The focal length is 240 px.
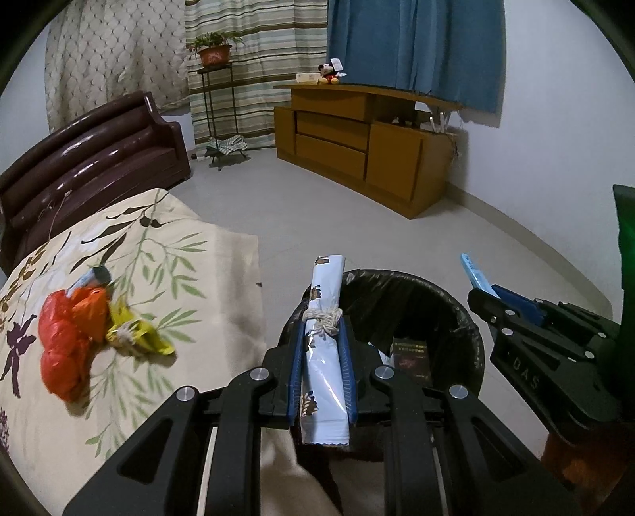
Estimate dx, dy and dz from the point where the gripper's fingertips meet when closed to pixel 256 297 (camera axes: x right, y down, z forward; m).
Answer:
(-0.059, -0.007, 0.088)

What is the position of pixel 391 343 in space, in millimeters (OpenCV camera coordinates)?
(106, 117, 347)

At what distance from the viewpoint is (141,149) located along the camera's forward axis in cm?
156.0

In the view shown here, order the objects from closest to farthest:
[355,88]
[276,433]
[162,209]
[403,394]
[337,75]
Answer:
[403,394] → [276,433] → [162,209] → [355,88] → [337,75]

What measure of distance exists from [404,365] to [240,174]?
1.894 metres

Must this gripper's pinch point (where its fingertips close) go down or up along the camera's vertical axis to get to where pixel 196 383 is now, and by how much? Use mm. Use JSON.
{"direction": "down", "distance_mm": 37}

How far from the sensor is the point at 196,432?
5.3 cm

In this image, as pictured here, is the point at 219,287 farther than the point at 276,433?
Yes

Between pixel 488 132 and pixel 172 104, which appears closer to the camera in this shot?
pixel 488 132

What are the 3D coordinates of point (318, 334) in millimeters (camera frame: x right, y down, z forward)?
(-1, 31, 109)

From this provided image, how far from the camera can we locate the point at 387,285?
332 mm

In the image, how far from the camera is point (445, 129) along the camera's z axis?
3.635 ft

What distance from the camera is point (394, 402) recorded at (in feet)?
0.204

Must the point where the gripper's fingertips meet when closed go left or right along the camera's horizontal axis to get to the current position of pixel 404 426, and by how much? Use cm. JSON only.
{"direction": "right", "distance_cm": 2.3}

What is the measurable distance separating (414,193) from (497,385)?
1.000 meters

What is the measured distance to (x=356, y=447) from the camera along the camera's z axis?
0.186 m

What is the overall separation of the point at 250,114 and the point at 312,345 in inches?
94.94

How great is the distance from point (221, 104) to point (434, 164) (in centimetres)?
187.5

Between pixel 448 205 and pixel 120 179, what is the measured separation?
7.690ft

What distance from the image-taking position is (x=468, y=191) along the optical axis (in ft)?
4.599

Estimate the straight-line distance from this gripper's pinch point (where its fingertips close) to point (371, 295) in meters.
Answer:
0.218

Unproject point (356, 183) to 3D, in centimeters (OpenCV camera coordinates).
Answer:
(22.6, -52.7, 147.2)

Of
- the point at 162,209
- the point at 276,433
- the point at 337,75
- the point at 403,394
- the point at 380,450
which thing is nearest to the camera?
the point at 403,394

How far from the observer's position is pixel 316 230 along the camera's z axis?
1.234 meters

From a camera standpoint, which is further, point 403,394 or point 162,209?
point 162,209

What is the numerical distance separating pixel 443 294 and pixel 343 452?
0.230 m

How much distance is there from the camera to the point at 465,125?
1174mm
